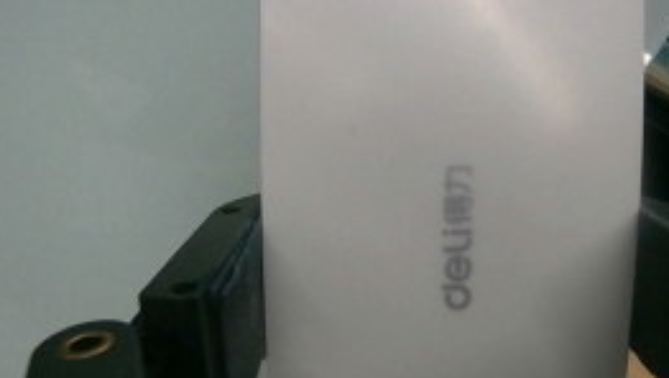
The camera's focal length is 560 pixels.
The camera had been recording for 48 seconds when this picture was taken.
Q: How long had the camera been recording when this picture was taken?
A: 48 seconds
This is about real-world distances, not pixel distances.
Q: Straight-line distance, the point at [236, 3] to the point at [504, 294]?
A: Around 0.128m.
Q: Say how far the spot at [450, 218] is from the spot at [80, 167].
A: Around 0.148m.
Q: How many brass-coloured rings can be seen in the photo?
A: There is one brass-coloured ring.
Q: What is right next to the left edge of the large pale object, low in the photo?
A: A black gripper part is next to its left edge.
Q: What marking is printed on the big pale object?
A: It has the grey brand name "deli 得力" printed sideways on it.
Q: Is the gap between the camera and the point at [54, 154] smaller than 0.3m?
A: Yes.
